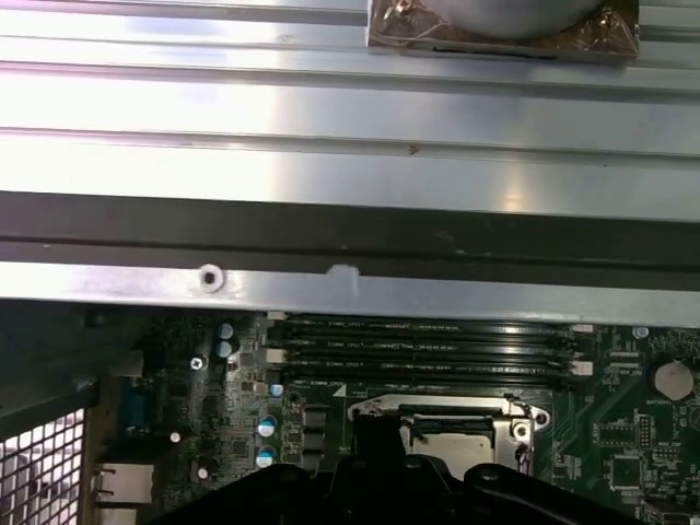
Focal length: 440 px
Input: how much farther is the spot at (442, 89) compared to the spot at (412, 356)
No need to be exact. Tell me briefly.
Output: Looks like 4 cm.
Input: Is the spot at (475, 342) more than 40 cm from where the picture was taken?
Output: no
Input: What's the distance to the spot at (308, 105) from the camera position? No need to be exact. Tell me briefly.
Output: Estimated at 26 cm.
